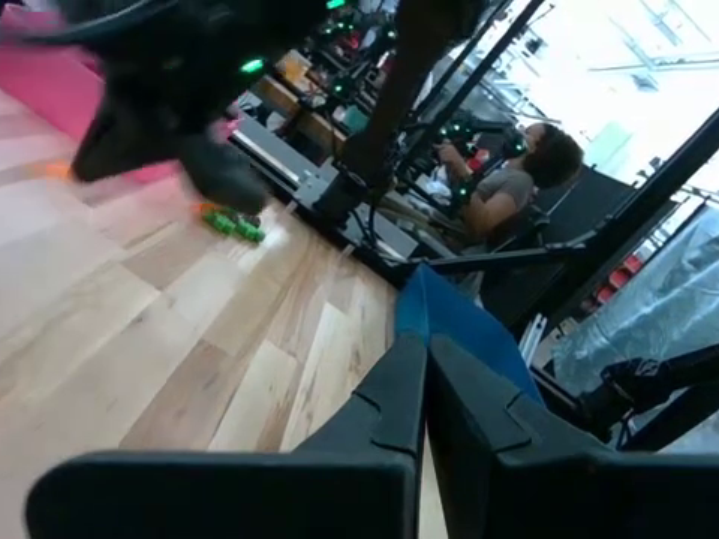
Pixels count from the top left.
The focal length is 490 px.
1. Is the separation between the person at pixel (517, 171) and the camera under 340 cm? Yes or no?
Yes
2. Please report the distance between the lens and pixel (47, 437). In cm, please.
24.3 cm
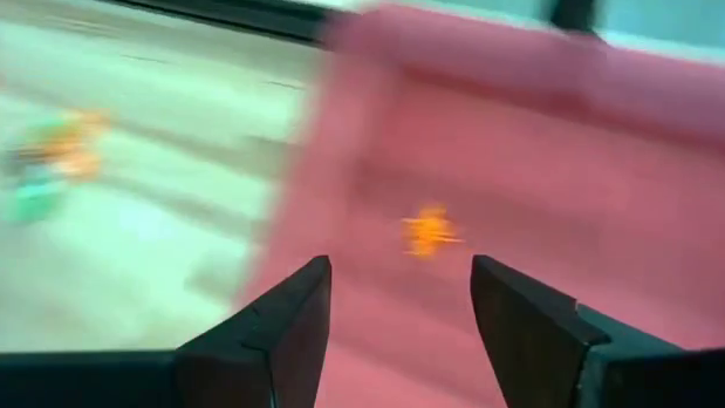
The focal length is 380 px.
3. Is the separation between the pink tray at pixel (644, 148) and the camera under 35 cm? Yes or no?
Yes
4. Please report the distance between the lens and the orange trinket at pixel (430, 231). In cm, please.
22.1 cm
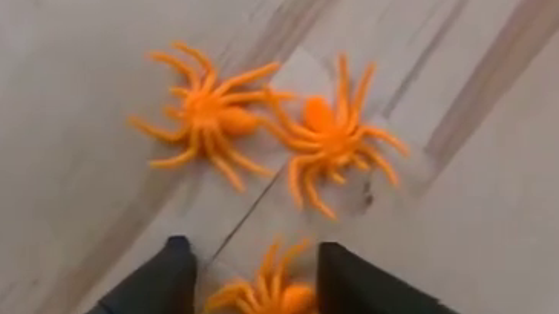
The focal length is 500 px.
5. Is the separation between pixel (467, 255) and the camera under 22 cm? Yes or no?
Yes
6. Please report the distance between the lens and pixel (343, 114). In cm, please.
10.3 cm
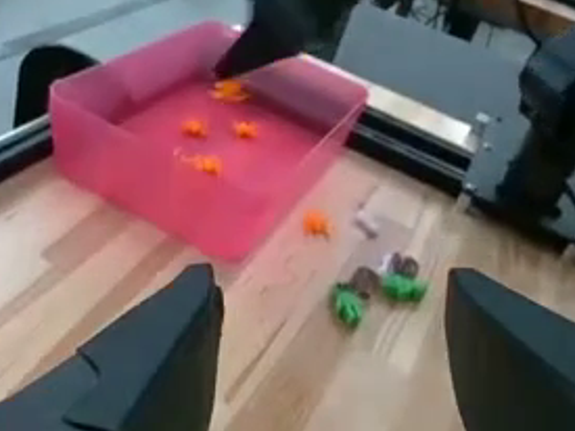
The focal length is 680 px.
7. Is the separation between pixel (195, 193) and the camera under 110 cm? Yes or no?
Yes
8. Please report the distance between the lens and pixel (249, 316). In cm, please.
45.7 cm
